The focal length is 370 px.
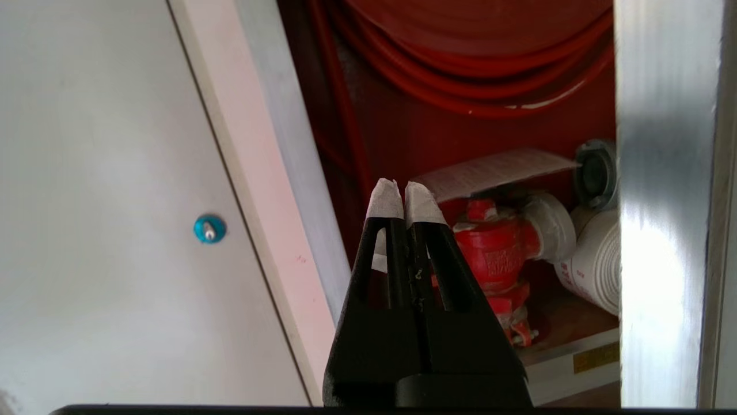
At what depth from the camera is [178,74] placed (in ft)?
1.77

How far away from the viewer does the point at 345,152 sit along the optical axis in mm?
488

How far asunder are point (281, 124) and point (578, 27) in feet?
1.12

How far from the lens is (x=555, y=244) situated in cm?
51.0

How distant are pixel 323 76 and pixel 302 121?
105 mm

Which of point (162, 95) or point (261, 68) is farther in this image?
point (162, 95)

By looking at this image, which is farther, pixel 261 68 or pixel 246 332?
pixel 246 332

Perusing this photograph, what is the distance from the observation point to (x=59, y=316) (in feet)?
1.98

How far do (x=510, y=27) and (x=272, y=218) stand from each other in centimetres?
41.2

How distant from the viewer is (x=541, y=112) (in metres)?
0.56

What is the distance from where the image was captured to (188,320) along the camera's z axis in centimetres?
64.0

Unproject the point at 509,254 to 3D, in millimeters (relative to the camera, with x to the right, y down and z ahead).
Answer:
(187, 62, 500)

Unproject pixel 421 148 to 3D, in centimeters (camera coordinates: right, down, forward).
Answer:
(7.6, -9.0, 56.2)

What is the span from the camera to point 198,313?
63.9 centimetres

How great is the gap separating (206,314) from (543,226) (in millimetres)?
563

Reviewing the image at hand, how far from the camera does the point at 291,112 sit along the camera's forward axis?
366 millimetres

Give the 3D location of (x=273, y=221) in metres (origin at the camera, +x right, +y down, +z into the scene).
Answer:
(-0.152, 0.019, 0.582)

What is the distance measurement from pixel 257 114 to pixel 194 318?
1.214ft

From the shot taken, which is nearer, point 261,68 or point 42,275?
point 261,68

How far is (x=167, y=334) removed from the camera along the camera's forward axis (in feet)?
2.10

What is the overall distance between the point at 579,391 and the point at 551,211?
0.849 ft
